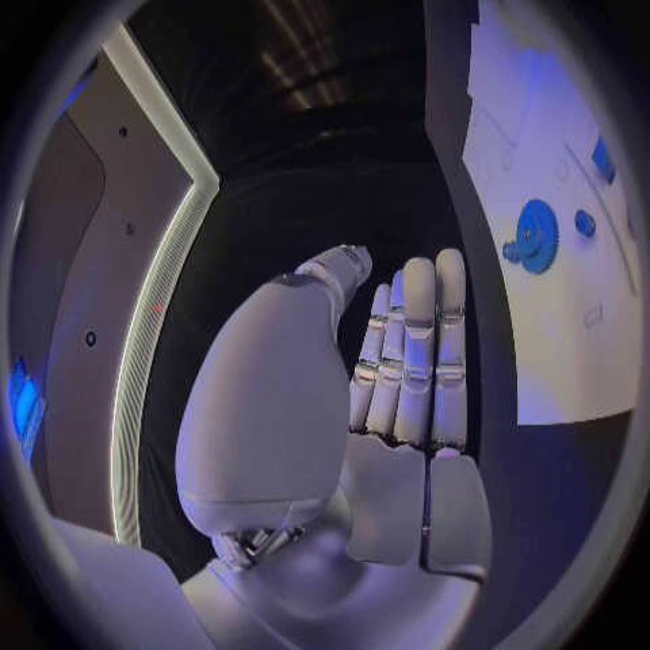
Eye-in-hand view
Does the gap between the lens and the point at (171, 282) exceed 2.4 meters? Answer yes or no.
no
